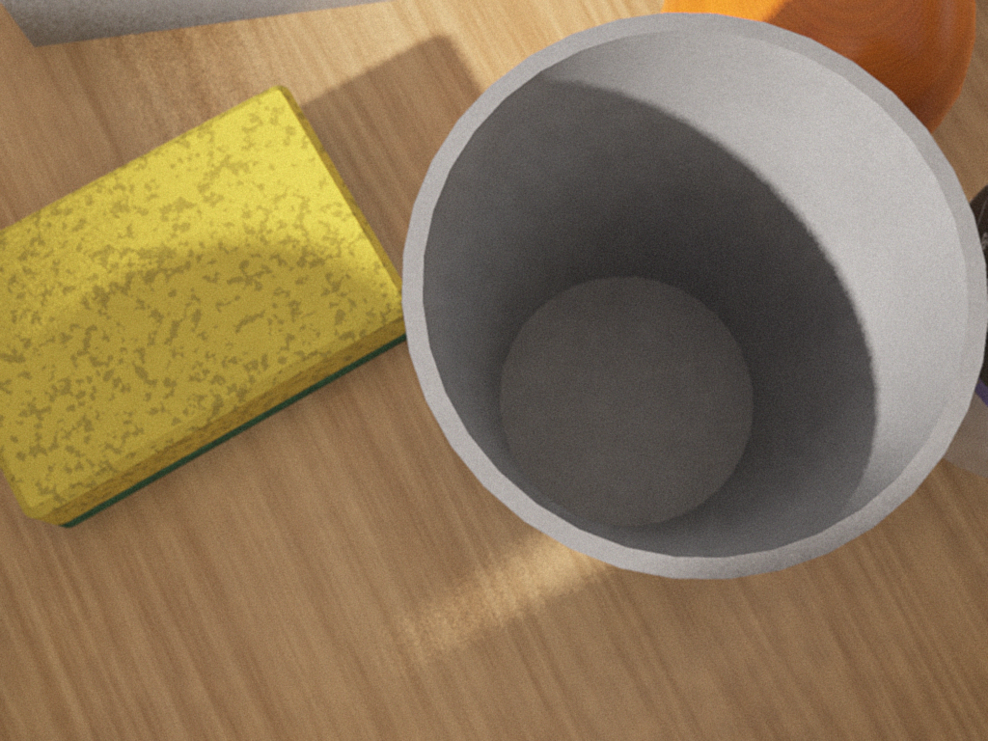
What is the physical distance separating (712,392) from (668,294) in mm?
24

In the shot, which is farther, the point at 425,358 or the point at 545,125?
the point at 545,125

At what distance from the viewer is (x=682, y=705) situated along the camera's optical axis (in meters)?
0.280

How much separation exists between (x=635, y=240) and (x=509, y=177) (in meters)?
0.057

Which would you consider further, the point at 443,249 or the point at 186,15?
the point at 186,15

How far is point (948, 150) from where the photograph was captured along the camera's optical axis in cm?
30.6

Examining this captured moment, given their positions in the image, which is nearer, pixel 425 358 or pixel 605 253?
pixel 425 358

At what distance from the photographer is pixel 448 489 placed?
0.947ft

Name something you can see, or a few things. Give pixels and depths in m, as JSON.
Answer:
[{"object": "sponge", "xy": [181, 307], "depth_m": 0.271}]

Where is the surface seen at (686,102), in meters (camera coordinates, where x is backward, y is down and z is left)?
(-0.226, -0.045, -0.033)

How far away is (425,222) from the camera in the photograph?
20.0cm

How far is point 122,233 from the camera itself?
0.274 meters

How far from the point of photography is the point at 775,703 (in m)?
0.280

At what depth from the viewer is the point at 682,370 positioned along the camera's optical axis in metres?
0.291

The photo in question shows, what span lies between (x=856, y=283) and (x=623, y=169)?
0.154 ft

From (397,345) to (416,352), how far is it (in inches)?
3.94

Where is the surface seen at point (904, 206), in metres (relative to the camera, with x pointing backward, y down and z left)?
(-0.213, -0.026, -0.065)

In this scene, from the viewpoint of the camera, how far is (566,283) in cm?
29.0
